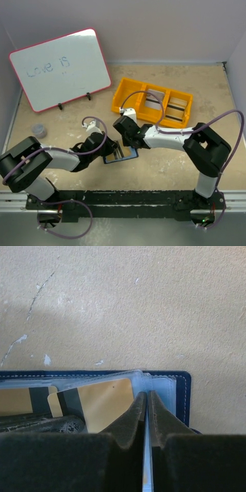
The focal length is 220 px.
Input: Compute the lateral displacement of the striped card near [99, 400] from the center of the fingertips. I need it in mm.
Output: 32mm to the left
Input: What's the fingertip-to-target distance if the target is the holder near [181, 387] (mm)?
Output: 25mm
